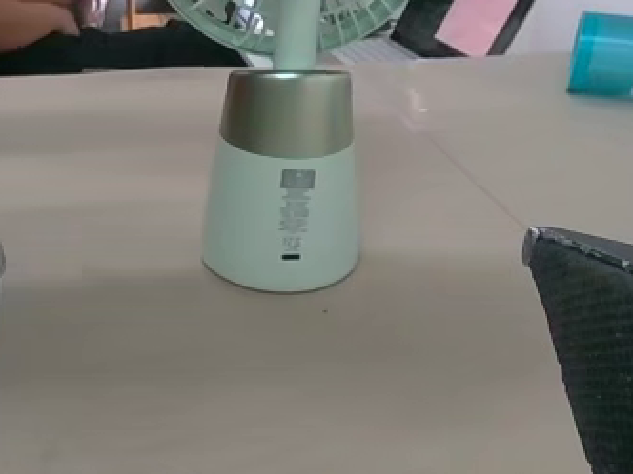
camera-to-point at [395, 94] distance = 59 centimeters
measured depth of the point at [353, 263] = 36 centimeters
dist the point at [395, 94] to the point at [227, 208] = 29 centimeters
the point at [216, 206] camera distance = 35 centimeters
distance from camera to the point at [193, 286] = 34 centimeters
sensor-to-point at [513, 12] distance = 89 centimeters
